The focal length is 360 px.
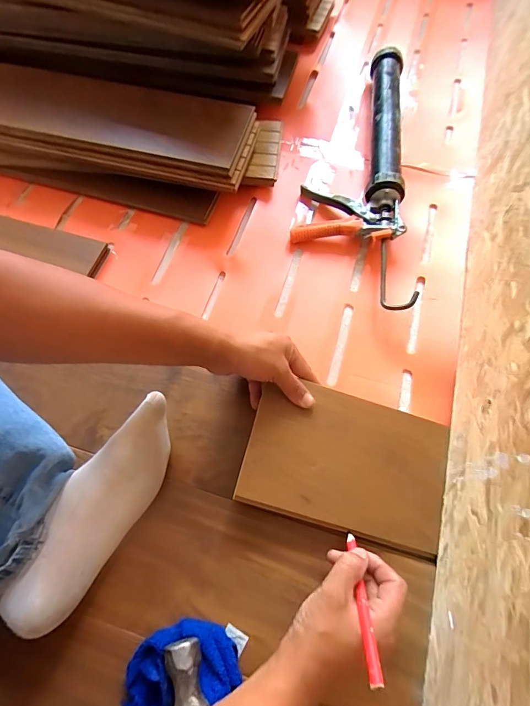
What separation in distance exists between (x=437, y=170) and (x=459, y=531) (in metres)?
0.58

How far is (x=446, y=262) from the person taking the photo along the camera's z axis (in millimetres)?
582

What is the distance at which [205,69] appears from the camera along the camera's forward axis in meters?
0.67

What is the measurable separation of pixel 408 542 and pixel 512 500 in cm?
13.7

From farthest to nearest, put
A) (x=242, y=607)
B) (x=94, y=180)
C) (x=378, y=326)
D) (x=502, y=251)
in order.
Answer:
(x=94, y=180) > (x=378, y=326) > (x=502, y=251) > (x=242, y=607)

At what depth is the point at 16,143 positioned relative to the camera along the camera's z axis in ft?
1.99

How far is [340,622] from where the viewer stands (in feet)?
1.02

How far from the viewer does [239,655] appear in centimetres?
37.0

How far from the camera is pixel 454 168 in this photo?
24.81 inches

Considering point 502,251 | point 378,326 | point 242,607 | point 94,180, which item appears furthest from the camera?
point 94,180

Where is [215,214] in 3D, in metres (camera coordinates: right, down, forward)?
(-0.085, -0.239, 0.624)

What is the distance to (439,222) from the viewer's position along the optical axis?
0.61 meters

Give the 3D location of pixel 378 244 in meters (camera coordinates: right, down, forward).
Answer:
(0.178, -0.170, 0.567)

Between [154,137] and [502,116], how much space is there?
53.9 centimetres

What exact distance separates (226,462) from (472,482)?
10.82 inches

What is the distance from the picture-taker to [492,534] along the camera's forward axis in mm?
322

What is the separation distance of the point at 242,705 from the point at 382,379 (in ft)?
1.23

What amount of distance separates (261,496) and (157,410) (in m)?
0.15

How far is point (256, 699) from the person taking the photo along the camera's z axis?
0.930ft

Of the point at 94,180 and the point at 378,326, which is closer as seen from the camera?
the point at 378,326

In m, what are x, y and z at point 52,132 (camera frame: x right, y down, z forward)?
(-0.351, -0.363, 0.598)

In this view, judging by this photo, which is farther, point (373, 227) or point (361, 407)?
point (373, 227)

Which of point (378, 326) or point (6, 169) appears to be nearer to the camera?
point (378, 326)
